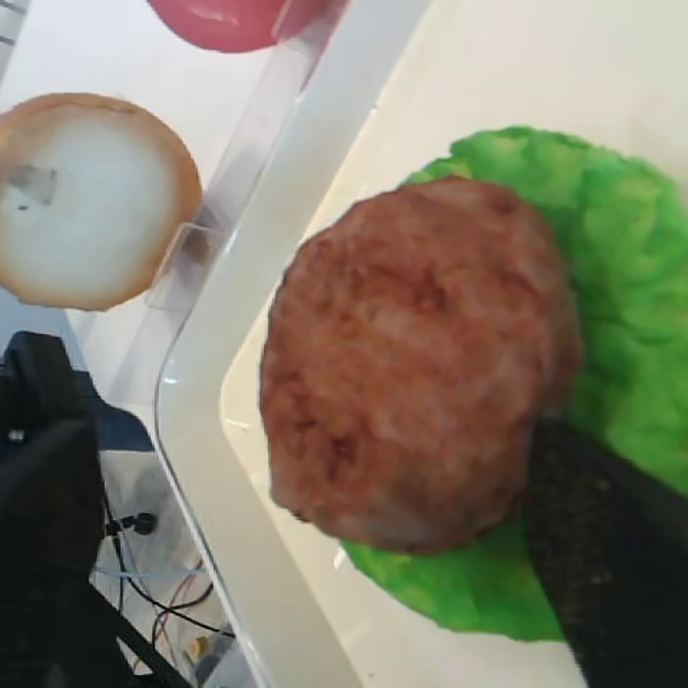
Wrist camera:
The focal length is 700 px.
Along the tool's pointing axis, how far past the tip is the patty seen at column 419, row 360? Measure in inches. It's 0.7 in.
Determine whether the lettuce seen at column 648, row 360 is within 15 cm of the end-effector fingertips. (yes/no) Yes.
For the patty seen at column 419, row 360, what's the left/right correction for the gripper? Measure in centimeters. Should be 2.1 cm to the right.
